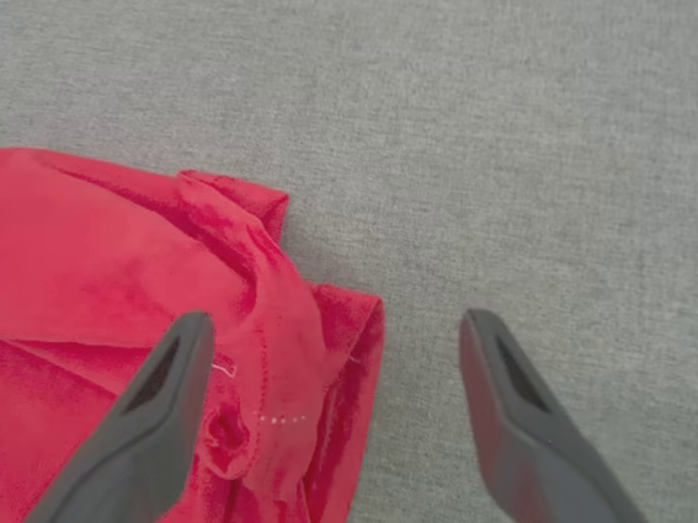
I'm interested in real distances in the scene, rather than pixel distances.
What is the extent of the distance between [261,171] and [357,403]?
0.094 metres

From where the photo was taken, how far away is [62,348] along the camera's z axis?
0.196m

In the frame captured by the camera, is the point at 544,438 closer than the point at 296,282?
Yes

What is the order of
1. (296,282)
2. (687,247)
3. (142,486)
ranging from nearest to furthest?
(142,486) < (296,282) < (687,247)

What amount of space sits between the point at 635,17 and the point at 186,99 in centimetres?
18.6

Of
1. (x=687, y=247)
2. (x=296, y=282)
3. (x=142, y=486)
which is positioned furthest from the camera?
(x=687, y=247)

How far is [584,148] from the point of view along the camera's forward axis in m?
0.221

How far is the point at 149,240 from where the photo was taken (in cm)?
17.8

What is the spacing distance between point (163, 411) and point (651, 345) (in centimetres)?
16.3

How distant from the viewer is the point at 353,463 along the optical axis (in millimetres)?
185

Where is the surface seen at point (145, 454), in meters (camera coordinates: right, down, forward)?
(-0.025, 0.024, 0.076)

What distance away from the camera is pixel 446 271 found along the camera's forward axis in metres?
0.208

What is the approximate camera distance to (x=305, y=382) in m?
0.154

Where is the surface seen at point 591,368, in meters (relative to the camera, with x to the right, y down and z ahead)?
(0.074, 0.033, 0.192)

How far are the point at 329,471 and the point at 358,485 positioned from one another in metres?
0.011

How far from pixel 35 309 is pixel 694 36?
0.262m

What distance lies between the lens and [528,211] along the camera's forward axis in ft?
0.699

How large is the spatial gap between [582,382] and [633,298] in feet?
0.107

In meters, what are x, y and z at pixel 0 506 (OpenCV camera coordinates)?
(-0.111, 0.078, 0.192)

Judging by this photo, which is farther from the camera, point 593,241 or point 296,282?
point 593,241

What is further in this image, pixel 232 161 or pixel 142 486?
pixel 232 161

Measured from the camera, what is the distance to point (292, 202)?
22.2 cm

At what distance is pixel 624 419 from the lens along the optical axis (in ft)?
0.611
